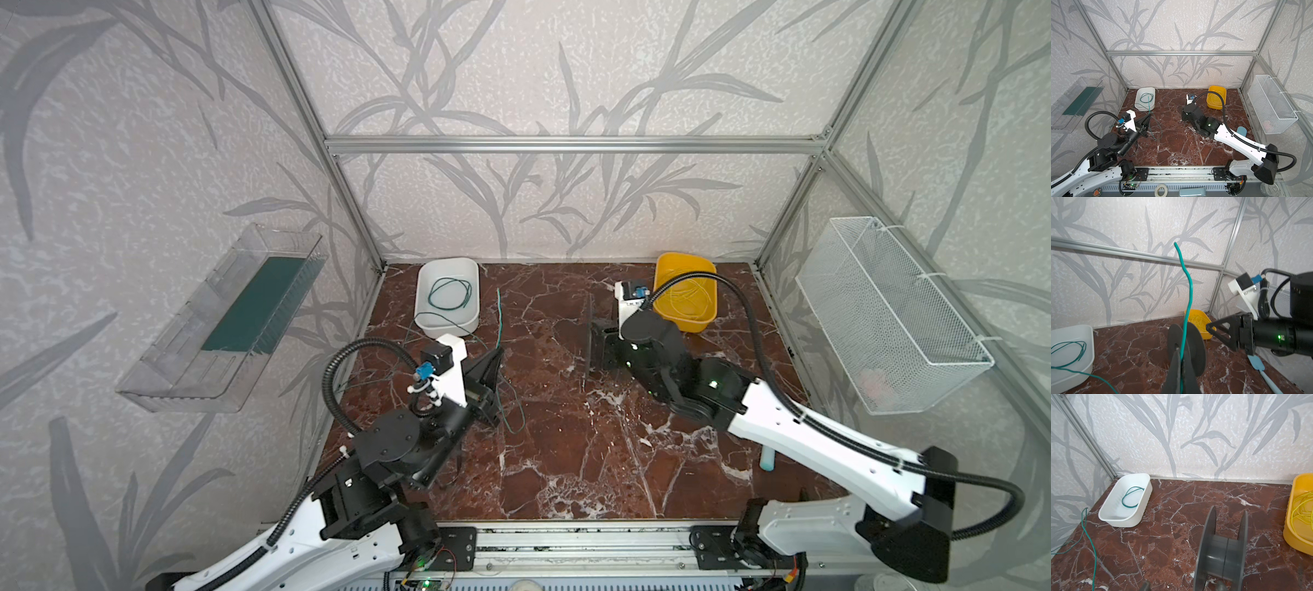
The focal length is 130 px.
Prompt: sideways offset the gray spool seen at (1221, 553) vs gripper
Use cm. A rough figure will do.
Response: right by 8 cm

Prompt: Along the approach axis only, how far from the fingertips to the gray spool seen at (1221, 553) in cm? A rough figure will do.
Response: approximately 13 cm

